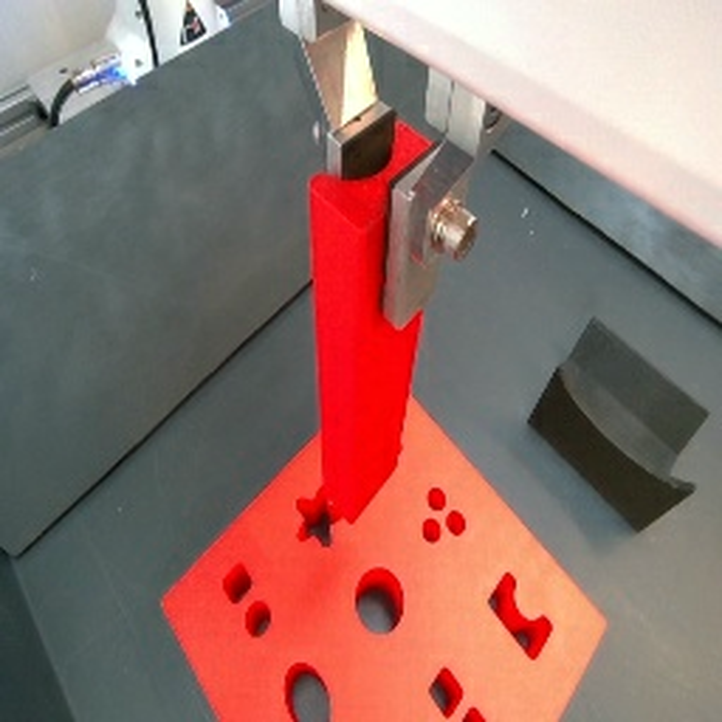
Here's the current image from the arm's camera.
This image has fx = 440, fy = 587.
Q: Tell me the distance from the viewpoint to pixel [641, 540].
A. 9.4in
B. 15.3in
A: B
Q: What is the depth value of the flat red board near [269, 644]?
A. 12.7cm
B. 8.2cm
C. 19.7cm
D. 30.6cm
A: D
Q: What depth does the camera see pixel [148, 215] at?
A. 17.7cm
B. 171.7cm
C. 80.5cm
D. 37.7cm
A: D
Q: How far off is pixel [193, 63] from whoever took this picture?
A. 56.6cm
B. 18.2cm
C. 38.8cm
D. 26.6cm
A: C
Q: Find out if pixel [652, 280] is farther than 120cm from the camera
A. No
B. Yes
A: A
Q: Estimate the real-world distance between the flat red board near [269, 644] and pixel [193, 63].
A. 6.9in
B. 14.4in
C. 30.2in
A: B
